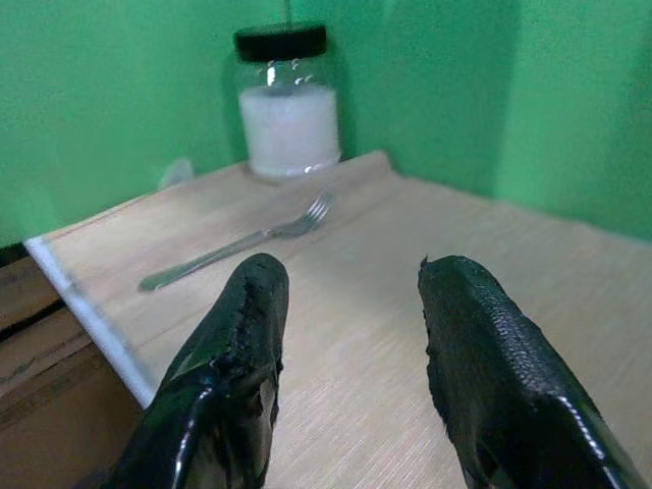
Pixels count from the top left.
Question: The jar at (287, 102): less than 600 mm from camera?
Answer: Yes

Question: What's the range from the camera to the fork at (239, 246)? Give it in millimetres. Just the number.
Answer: 350

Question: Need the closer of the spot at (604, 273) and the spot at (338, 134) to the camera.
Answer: spot at (604, 273)

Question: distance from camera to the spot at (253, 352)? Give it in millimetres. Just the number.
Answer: 67

